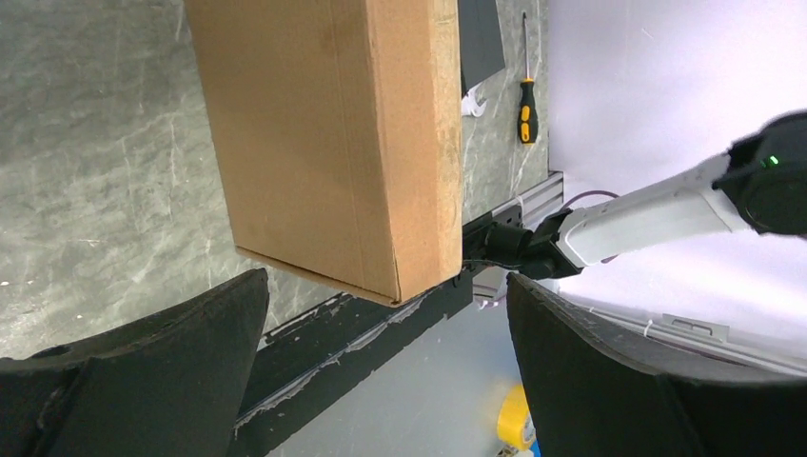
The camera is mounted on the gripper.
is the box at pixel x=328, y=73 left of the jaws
yes
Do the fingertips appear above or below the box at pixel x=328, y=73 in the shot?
below
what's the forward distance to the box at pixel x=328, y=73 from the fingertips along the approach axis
11.5 centimeters
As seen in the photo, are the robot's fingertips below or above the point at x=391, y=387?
above
